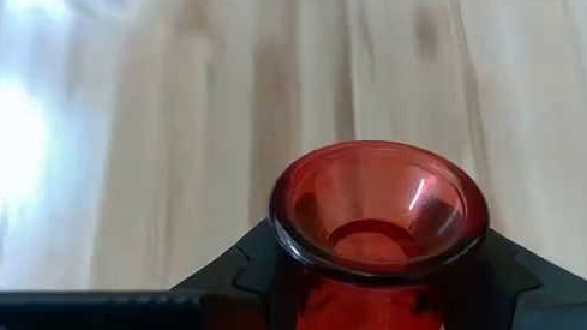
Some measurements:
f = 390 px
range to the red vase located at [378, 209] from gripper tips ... 0.5in
